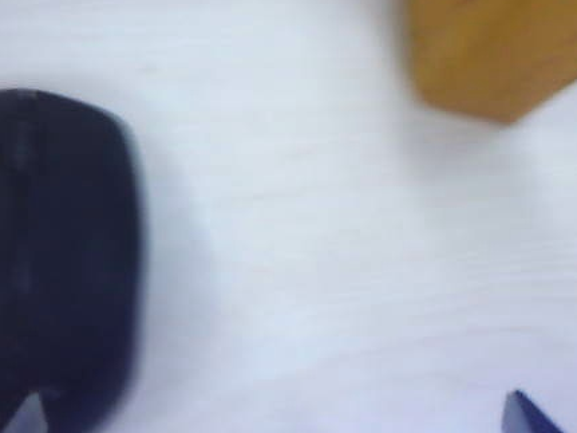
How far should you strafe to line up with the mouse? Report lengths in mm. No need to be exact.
67 millimeters to the left

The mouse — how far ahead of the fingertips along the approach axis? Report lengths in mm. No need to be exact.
55 millimeters

